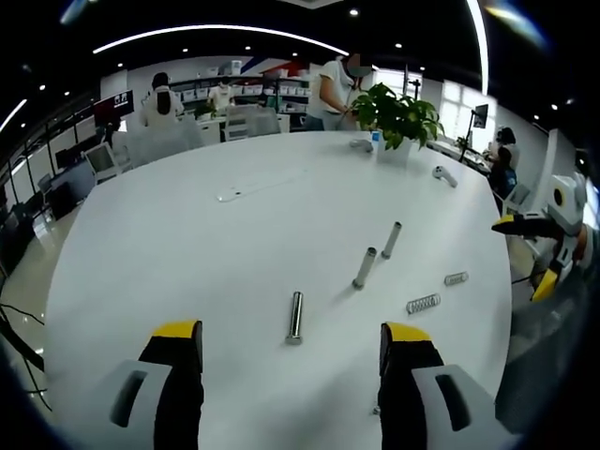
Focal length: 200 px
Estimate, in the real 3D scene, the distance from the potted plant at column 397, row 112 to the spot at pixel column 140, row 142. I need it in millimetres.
1178 millimetres.
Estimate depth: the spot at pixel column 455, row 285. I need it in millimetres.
225 millimetres.
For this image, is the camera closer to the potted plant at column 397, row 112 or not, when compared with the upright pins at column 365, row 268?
No.
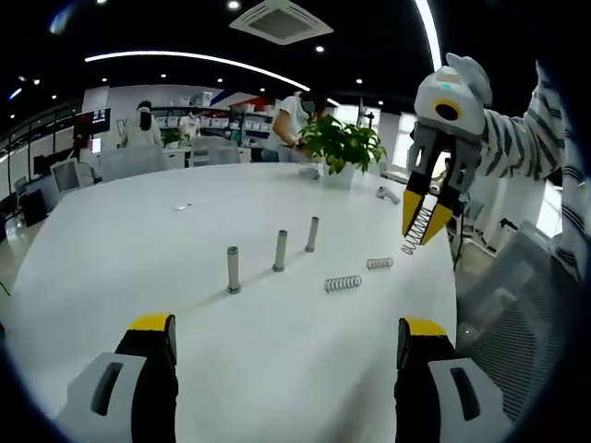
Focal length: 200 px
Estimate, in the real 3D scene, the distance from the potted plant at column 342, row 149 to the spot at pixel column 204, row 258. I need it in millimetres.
710 millimetres.
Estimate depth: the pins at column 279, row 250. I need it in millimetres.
254 millimetres.
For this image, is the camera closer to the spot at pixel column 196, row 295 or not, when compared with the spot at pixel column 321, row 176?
Yes.
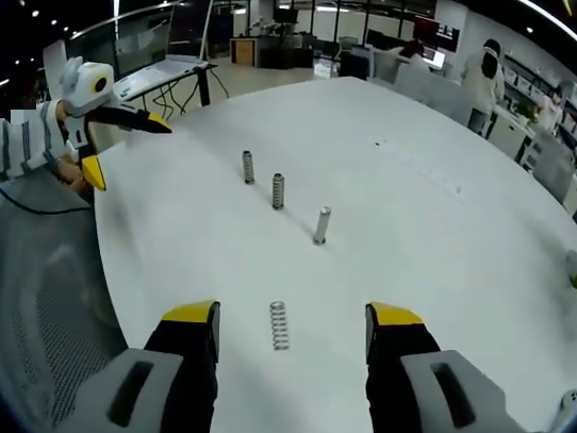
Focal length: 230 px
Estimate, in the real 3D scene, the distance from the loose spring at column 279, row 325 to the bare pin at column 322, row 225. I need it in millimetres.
125 millimetres.
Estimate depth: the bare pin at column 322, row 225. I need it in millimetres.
267 millimetres.
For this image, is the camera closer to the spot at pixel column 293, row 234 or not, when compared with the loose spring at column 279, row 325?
No.
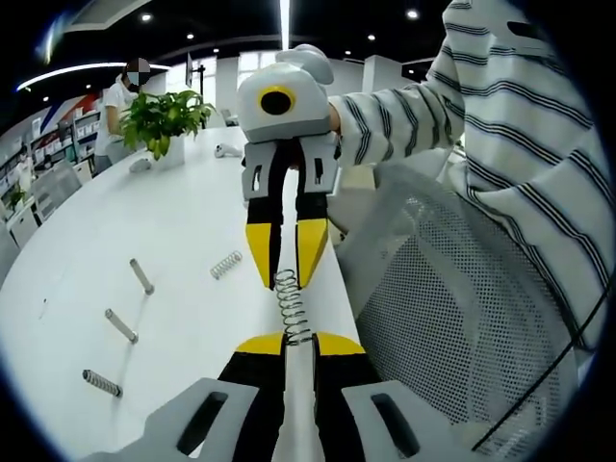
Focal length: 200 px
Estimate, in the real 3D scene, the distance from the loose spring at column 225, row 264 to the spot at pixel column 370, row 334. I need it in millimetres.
222 millimetres.
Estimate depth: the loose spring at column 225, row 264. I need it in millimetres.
275 millimetres.
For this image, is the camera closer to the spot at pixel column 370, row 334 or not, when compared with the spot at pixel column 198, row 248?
Yes.
